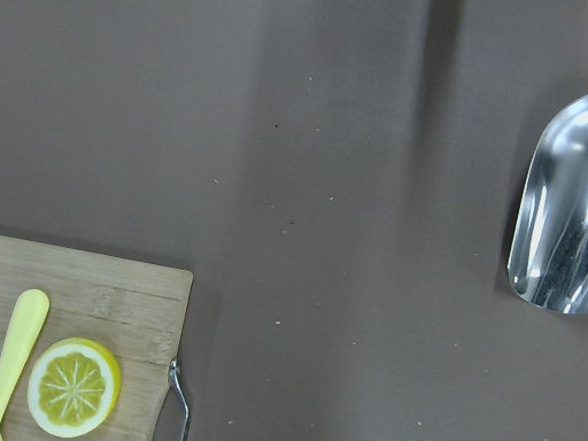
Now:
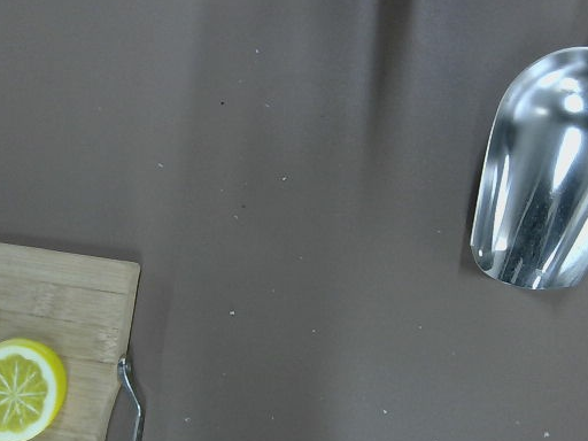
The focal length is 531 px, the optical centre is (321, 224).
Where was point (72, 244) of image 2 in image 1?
[130, 251]
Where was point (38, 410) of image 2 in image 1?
[95, 406]
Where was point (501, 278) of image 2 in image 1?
[534, 301]
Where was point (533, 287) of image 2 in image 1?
[564, 311]
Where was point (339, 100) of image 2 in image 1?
[385, 127]
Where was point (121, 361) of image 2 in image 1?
[172, 363]
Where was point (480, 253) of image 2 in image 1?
[516, 279]
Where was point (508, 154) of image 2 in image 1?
[545, 185]
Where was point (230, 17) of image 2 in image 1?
[286, 47]
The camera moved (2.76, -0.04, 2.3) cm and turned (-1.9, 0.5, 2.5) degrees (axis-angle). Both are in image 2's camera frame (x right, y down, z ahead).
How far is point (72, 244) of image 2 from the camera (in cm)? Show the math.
Same point in image 1: (130, 251)
Lens distortion: small
Without the rotation = (130, 251) rotated by (1.9, -0.5, -2.5) degrees = (126, 242)
Parallax in x = 126 - 72 = 54 px
Pixels from centre = 126 - 321 = -195 px
Depth = (focal length * move right - pixels from centre * move ahead) / parallax = (531 * 2.76 - (-195) * 2.3) / 54 = (1465.56 - (-448.5)) / 54 = 1914.06 / 54 = 35.4 cm
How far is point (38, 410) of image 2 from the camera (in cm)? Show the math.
Same point in image 1: (95, 406)
Lens distortion: small
Without the rotation = (95, 406) rotated by (1.9, -0.5, -2.5) degrees = (100, 397)
Parallax in x = 100 - 38 = 62 px
Pixels from centre = 100 - 321 = -221 px
Depth = (focal length * move right - pixels from centre * move ahead) / parallax = (531 * 2.76 - (-221) * 2.3) / 62 = (1465.56 - (-508.3)) / 62 = 1973.86 / 62 = 31.8 cm
